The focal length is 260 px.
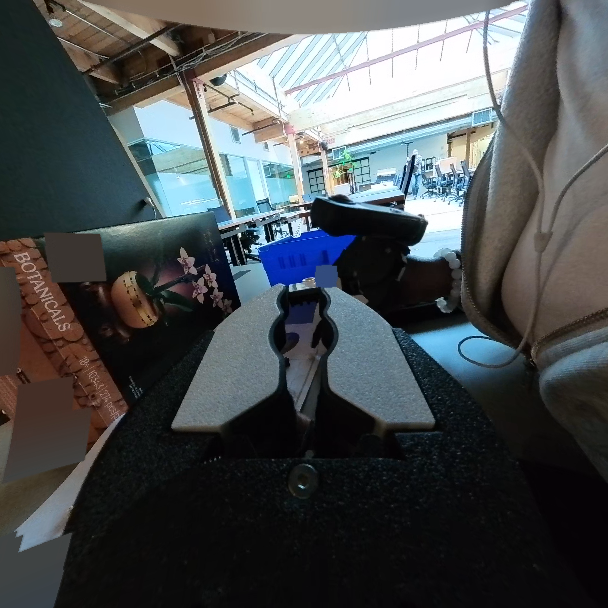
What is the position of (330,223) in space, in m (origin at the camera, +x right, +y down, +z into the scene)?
(0.023, -0.068, 0.218)

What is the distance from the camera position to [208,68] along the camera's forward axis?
3.610m

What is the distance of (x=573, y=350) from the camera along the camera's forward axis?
5.19 inches

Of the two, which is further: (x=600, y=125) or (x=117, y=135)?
(x=117, y=135)

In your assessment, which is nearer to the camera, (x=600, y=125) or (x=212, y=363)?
(x=212, y=363)

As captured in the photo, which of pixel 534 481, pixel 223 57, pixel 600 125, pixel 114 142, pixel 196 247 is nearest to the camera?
pixel 600 125

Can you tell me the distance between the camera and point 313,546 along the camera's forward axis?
1.65 inches

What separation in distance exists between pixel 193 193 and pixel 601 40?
5.478m

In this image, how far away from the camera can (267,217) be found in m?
3.793

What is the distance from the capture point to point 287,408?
0.221 m

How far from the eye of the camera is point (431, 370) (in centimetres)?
7.8

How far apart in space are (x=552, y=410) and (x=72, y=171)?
54.6 cm

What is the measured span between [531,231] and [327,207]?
0.488ft

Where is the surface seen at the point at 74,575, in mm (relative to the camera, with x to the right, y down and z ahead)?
(-37, 44, 41)

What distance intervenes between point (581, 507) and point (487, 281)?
13.1cm

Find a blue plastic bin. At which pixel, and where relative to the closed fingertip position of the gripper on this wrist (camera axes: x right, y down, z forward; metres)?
(296,259), offset (-0.016, -0.079, 0.364)

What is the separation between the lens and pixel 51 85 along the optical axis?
0.352 metres

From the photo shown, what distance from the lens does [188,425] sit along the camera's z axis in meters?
0.064
